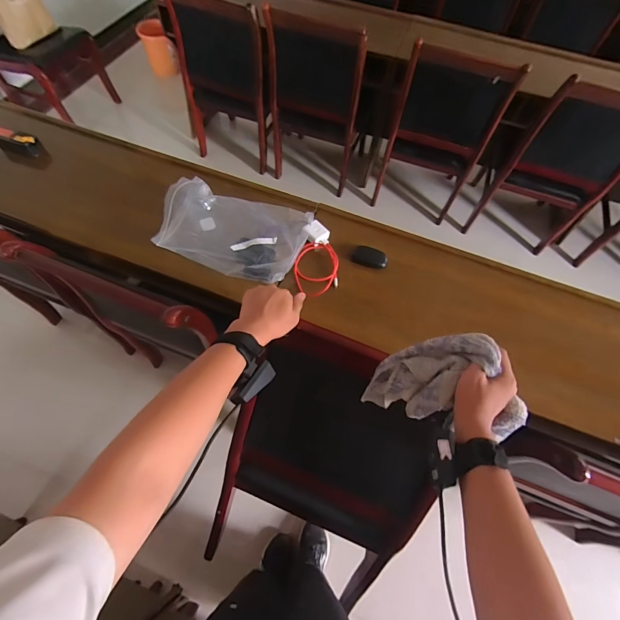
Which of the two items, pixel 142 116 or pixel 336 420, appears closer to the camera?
pixel 336 420

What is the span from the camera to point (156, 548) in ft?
3.655

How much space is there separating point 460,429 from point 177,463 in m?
0.350

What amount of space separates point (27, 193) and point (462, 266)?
130.6 centimetres

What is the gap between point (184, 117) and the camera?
2.138m

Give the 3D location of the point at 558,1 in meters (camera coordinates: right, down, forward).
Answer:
(1.265, -1.572, 1.756)

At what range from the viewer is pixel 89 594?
9.06 inches

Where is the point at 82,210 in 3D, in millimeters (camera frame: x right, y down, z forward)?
(-684, -299, 1035)

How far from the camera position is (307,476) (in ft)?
2.746

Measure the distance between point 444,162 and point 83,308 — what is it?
63.60 inches

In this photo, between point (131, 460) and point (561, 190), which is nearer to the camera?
point (131, 460)

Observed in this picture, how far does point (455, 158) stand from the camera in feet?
5.287

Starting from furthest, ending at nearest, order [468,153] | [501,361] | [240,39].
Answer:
1. [240,39]
2. [468,153]
3. [501,361]

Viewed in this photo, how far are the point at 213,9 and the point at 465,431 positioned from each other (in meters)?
2.098

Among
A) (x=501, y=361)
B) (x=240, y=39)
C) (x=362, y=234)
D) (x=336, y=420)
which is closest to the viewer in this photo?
(x=501, y=361)

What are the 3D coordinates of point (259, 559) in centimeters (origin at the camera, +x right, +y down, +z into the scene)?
(-16.9, 83.5, 115.3)

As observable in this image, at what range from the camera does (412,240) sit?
102.6 centimetres

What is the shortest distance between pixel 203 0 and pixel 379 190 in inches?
46.83

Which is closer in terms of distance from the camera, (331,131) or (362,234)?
(362,234)

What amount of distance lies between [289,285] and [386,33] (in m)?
1.423

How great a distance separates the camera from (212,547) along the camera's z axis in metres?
0.931

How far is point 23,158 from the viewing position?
0.986 meters

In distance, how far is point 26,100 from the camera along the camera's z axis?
1772 mm
